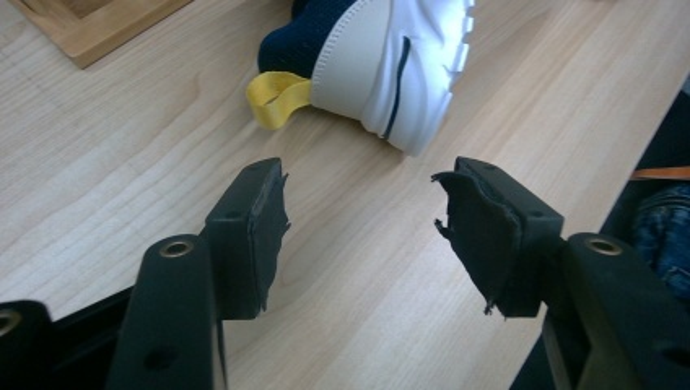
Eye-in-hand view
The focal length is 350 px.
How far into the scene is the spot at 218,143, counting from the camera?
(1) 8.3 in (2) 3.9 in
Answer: (1) 8.3 in
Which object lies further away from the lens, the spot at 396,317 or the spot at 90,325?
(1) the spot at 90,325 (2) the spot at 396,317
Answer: (2) the spot at 396,317
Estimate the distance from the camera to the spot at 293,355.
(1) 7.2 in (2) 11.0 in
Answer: (1) 7.2 in
